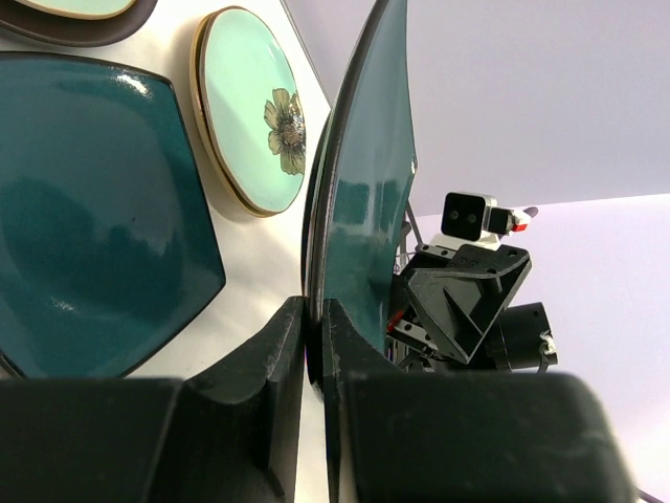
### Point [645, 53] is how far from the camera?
603 mm

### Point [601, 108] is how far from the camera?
700 mm

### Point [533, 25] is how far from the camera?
585 mm

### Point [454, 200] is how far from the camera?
369 mm

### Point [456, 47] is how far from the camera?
630 mm

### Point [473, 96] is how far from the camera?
711 mm

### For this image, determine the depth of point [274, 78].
459 mm

